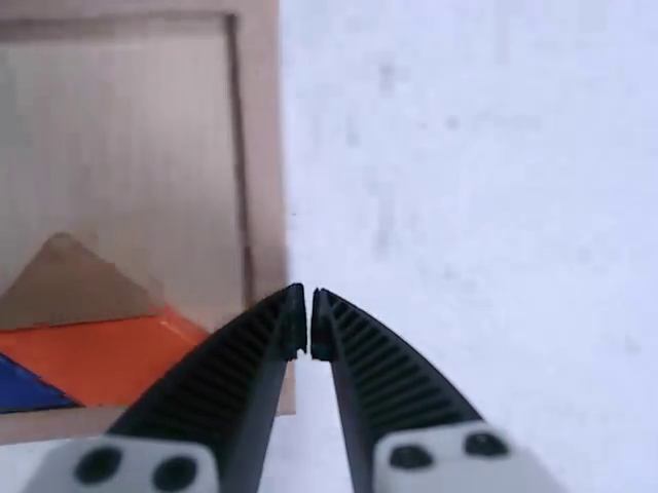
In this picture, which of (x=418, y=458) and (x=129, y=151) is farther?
(x=129, y=151)

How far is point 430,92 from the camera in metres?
0.13

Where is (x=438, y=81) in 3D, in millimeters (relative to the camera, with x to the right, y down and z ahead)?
(27, -45, 128)

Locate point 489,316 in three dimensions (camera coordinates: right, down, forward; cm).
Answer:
(4.6, 2.2, 14.4)

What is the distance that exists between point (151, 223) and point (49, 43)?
0.167 ft

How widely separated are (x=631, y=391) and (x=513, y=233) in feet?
0.24

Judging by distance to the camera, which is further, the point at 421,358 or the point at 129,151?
the point at 129,151

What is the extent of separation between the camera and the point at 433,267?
0.14m

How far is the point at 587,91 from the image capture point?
0.434 feet

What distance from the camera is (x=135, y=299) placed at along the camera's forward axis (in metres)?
0.13

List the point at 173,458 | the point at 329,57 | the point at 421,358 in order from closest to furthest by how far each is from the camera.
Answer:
the point at 173,458, the point at 421,358, the point at 329,57

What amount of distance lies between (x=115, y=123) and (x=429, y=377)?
10.1 cm

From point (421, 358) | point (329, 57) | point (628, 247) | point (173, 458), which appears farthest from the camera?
point (628, 247)

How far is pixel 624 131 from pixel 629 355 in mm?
72

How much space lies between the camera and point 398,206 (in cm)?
13.4

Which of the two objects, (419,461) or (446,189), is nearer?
(419,461)

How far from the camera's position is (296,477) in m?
0.15

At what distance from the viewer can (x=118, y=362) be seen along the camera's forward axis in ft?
0.43

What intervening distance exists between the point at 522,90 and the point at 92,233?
0.13 m

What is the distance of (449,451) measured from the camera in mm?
75

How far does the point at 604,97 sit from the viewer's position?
5.25 inches

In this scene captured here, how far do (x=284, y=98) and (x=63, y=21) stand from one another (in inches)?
2.27

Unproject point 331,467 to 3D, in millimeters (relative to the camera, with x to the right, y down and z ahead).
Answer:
(-3, 73, 153)
